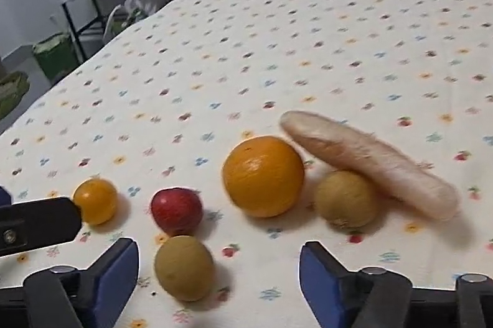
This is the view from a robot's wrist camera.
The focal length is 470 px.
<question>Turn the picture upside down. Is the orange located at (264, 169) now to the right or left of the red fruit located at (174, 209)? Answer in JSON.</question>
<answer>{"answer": "left"}</answer>
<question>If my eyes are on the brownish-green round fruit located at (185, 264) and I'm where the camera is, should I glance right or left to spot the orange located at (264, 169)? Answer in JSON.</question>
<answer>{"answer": "right"}</answer>
